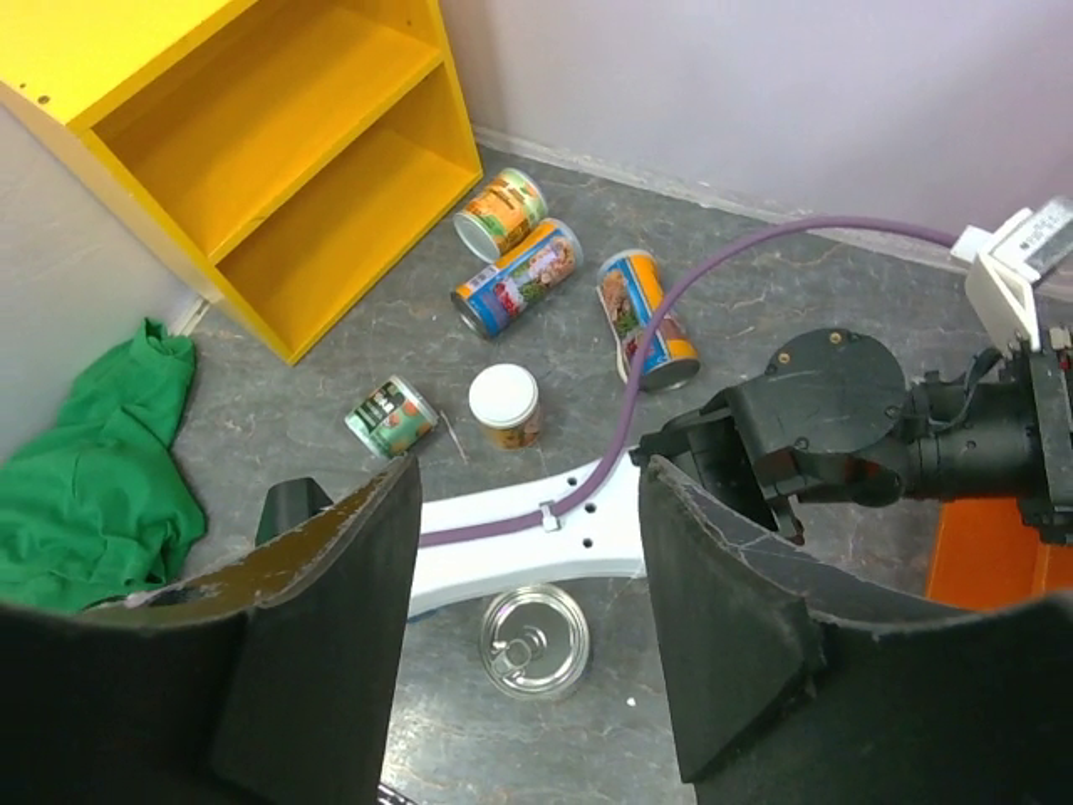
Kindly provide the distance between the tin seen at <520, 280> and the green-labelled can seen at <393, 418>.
20.0 centimeters
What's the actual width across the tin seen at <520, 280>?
6.0 centimeters
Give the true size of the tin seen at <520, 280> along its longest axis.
15.0 centimeters
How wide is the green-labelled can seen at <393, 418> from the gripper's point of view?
7.2 centimeters
